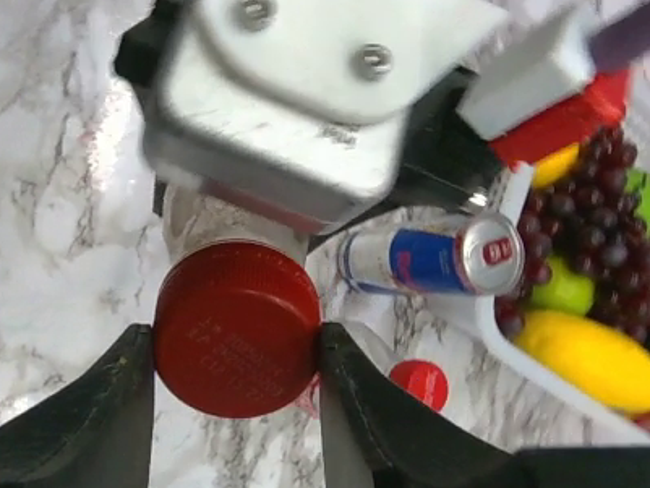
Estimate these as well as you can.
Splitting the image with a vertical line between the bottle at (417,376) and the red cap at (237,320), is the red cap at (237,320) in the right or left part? left
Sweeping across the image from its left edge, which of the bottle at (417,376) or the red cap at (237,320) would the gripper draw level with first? the red cap
